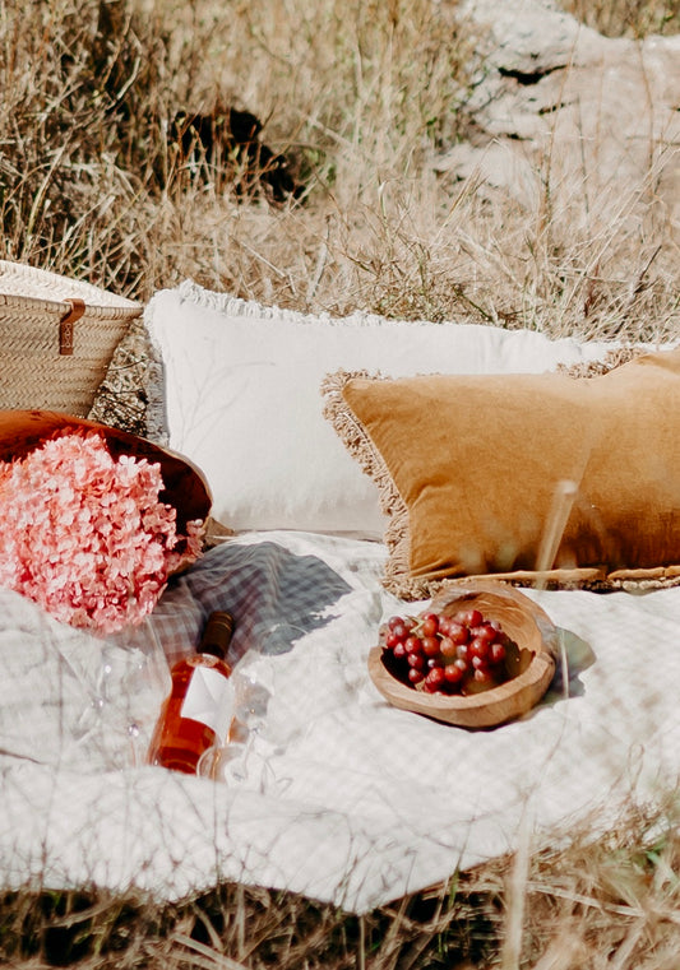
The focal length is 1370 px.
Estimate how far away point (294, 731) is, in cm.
203.5
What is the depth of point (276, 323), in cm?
262.5
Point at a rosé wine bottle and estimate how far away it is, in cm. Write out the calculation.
Pixel: (197, 701)
Edges: (172, 769), (227, 613)
Apparent size = √((227 − 172)² + (769 − 613)²) = 165 px
Real size ≈ 23.5 cm
Distance from the camera = focal length × real size ÷ apparent size = 1370 × 23.5 ÷ 165 = 195.1 cm
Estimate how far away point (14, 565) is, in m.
2.04
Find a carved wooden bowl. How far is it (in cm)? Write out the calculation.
Pixel: (518, 660)
Edges: (396, 706), (551, 622)
Apparent size = √((551 − 396)² + (706 − 622)²) = 176 px
Real size ≈ 26.1 cm
Distance from the camera = focal length × real size ÷ apparent size = 1370 × 26.1 ÷ 176 = 203.2 cm
